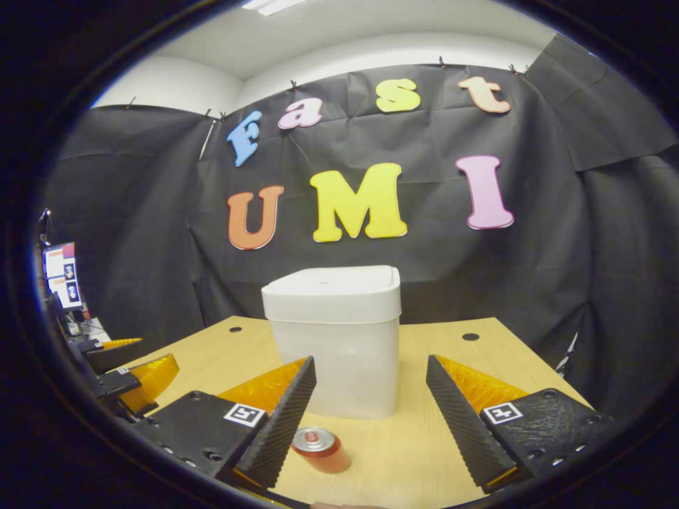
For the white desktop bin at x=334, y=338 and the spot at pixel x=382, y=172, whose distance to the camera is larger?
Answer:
spot at pixel x=382, y=172
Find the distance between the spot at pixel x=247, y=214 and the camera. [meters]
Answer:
0.961
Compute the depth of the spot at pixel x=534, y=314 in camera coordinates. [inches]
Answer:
22.2
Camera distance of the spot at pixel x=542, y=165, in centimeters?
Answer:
50.1
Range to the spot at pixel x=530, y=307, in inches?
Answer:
22.7
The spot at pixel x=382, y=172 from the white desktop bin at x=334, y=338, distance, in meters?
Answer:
0.683
